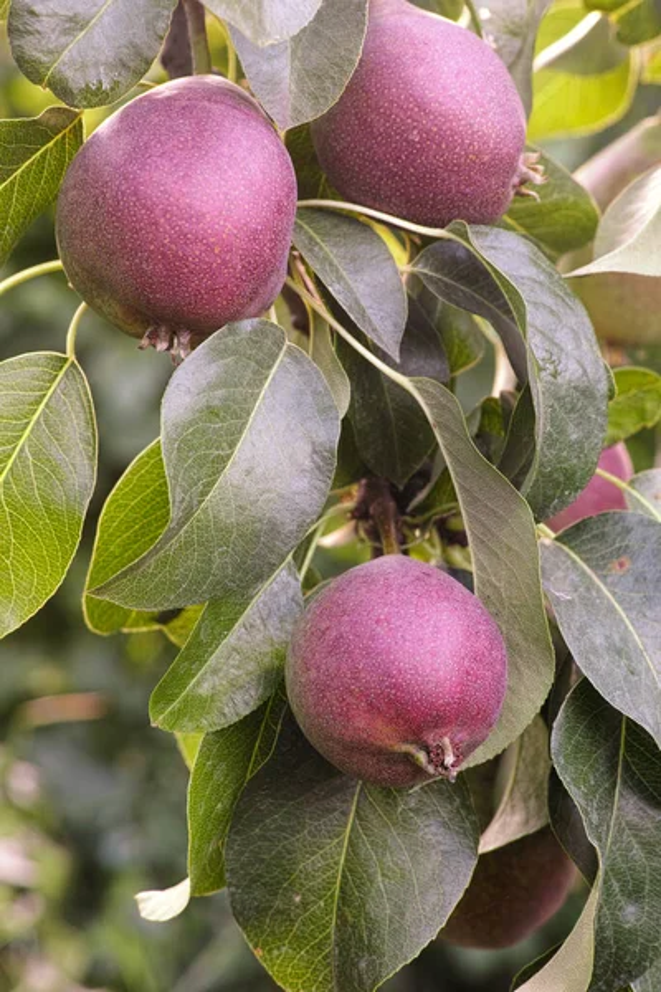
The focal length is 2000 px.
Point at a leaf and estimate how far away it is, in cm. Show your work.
Location: (498, 564)
Endpoints: (442, 386), (531, 720)
Apparent size = √((531 - 442)² + (720 - 386)²) = 346 px
Actual size ≈ 9.4 cm
Distance = focal length × actual size / apparent size = 2000 × 9.4 / 346 = 54.3 cm
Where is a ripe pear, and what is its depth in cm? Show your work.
Location: (179, 212)
Endpoints: (139, 334), (225, 80)
Apparent size = √((225 - 139)² + (334 - 80)²) = 268 px
Actual size ≈ 6.9 cm
Distance = focal length × actual size / apparent size = 2000 × 6.9 / 268 = 51.5 cm
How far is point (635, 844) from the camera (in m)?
0.550
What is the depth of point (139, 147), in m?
0.512
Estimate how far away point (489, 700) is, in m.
0.514
